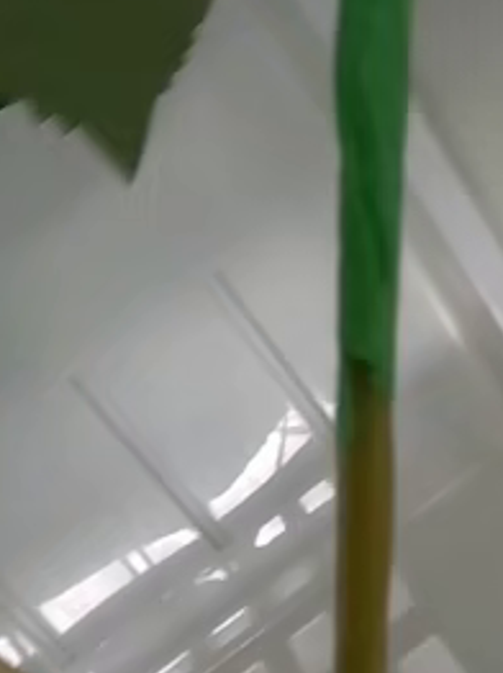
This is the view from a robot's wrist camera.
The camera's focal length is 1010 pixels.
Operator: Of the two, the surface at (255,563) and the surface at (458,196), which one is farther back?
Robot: the surface at (255,563)
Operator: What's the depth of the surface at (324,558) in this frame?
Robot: about 33.3 cm
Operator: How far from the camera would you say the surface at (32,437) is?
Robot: about 30.6 cm
